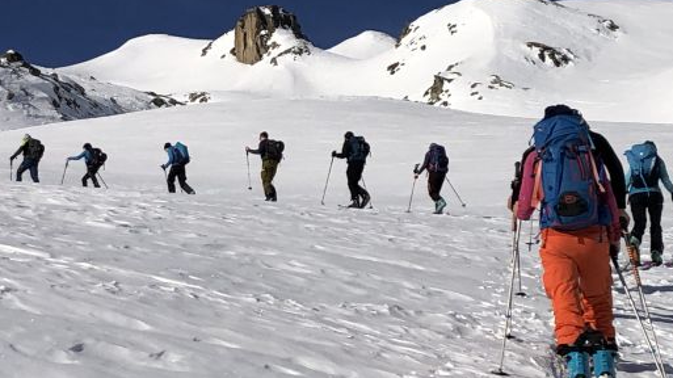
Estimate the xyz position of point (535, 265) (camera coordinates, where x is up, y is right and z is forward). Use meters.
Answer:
(-1.02, 2.65, 10.54)

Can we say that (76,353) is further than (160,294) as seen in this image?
No

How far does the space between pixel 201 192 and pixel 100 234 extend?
1457cm

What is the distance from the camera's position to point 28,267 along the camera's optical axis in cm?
649

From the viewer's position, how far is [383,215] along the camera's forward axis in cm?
1516

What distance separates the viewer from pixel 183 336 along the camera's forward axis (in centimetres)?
512

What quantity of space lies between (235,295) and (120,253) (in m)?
1.71

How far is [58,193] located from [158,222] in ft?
10.7

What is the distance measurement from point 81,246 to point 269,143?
33.8 feet

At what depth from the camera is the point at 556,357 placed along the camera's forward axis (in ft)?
19.6

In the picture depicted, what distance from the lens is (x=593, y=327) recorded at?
486 centimetres

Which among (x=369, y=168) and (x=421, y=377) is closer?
(x=421, y=377)

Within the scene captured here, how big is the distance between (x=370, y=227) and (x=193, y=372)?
8.69 m

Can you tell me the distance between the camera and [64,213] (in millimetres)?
10530

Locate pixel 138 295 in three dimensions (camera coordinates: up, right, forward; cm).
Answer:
(-81, -150, 605)

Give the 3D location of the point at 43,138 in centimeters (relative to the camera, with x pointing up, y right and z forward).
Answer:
(243, -1425, 3949)

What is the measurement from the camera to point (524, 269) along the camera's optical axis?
33.3 ft

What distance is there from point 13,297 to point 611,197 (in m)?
3.99

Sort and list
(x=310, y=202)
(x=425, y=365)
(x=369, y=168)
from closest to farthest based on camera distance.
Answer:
(x=425, y=365) < (x=310, y=202) < (x=369, y=168)

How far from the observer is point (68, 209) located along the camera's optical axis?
36.2 ft

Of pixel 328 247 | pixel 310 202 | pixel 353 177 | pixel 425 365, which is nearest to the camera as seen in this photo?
pixel 425 365

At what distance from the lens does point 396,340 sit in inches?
233

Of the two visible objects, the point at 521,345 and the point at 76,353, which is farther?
the point at 521,345
